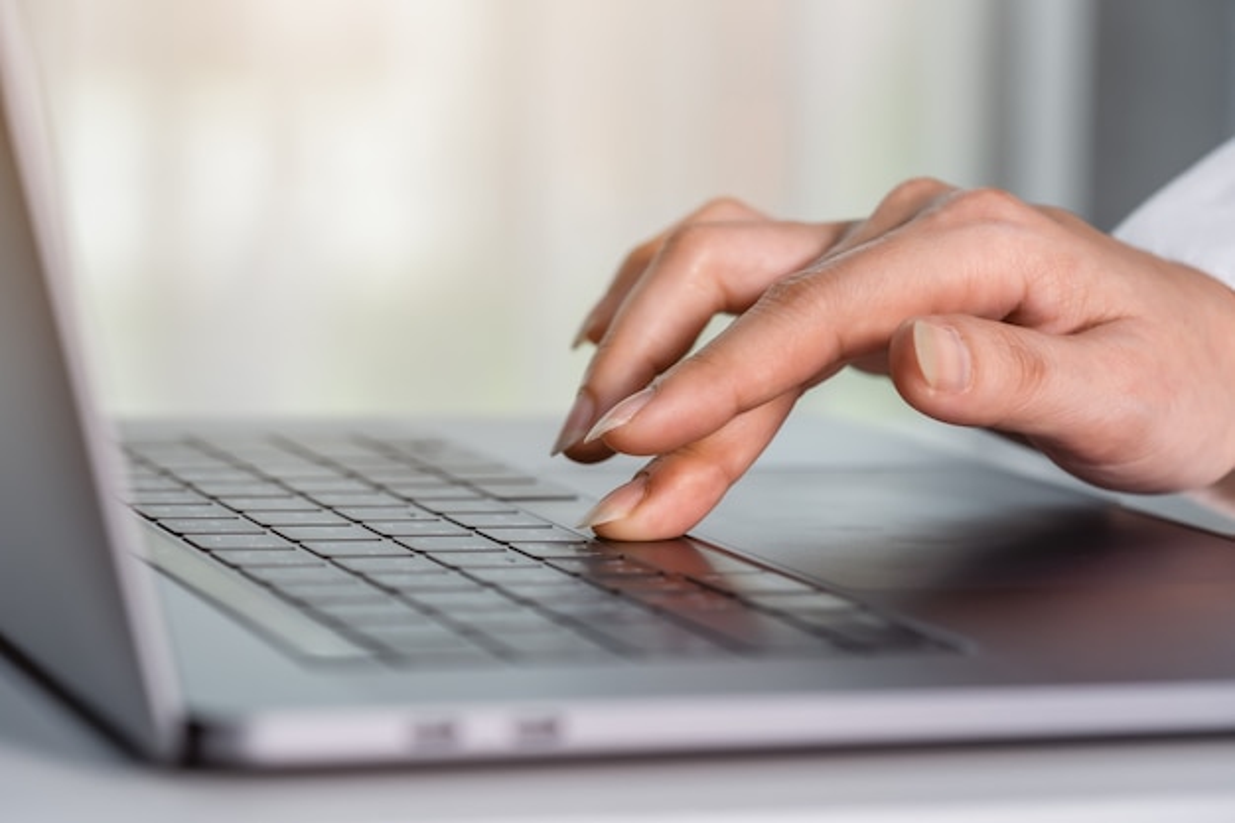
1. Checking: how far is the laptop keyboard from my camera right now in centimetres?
Approximately 53.5 cm.
